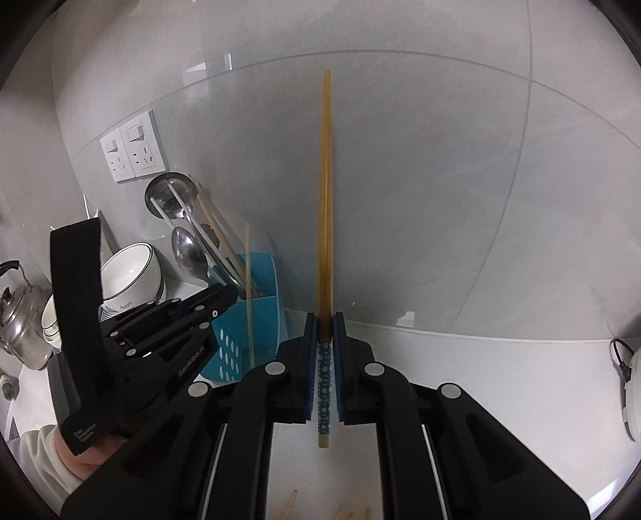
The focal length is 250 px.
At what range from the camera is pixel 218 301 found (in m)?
0.183

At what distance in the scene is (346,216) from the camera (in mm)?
234

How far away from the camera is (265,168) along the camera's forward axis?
0.221 meters

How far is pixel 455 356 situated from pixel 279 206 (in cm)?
30.0

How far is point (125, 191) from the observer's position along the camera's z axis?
0.999 feet

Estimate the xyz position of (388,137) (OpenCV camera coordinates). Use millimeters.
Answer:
(51, -98, 172)

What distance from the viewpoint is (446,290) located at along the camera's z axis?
0.260 metres

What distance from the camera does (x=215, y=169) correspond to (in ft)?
0.773

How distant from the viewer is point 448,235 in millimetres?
214

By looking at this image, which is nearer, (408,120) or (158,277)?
(408,120)

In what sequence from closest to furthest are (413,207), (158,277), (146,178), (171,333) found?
(171,333), (413,207), (146,178), (158,277)

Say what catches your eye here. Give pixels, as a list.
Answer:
- tan chopstick [325,192]

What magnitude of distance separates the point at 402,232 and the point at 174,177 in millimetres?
241

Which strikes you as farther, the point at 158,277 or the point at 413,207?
the point at 158,277

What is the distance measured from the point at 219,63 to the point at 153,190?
146 mm

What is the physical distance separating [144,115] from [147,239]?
253mm

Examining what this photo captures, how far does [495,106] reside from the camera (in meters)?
0.124

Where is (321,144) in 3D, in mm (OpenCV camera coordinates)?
(-2, -99, 190)
